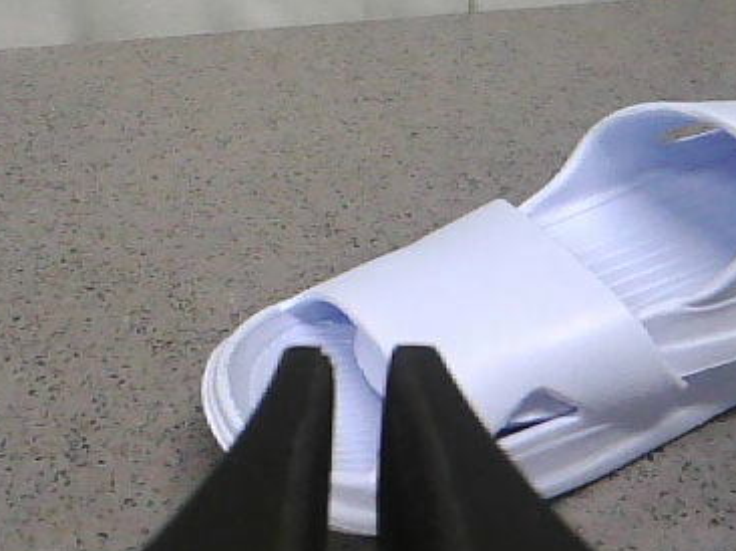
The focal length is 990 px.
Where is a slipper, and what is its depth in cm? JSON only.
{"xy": [678, 274], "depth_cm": 32.9}
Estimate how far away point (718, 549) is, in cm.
29.2
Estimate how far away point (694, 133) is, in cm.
38.1
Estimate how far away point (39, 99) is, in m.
0.532
